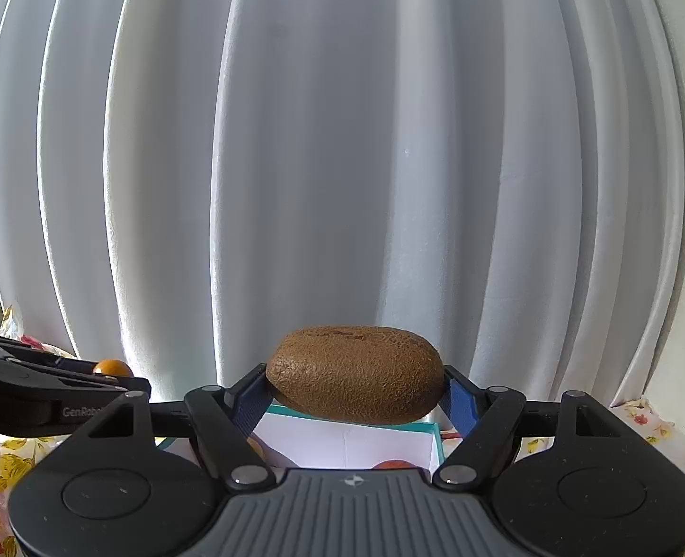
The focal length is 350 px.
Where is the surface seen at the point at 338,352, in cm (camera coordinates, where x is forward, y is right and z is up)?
(11.9, -0.2, -2.5)

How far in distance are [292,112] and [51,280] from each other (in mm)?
488

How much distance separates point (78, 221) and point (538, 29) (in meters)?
0.69

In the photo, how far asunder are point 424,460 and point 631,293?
39.9cm

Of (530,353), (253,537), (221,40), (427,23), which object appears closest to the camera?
(253,537)

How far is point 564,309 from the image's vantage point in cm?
40.7

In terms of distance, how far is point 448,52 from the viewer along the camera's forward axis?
33.5 cm

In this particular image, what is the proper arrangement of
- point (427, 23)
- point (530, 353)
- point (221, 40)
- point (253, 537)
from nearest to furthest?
point (253, 537) → point (427, 23) → point (221, 40) → point (530, 353)

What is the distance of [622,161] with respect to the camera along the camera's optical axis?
13.41 inches

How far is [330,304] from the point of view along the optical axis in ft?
1.43

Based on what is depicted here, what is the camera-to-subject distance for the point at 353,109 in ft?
1.24

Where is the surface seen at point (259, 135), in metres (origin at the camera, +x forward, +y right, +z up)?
(0.369, -0.095, 0.161)

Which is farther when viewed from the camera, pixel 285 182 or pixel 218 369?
pixel 218 369

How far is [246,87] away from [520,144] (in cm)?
32.6

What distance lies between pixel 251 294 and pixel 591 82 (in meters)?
0.52

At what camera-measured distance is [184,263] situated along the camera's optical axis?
0.42 metres

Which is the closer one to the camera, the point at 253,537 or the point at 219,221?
the point at 253,537

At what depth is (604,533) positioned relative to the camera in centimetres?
3.1

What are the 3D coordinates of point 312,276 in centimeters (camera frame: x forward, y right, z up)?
(42.5, -3.6, 0.2)

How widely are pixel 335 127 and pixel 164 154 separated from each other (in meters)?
0.21

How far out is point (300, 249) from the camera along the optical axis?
414 millimetres

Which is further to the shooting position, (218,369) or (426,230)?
(218,369)

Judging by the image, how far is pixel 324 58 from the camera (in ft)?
1.17
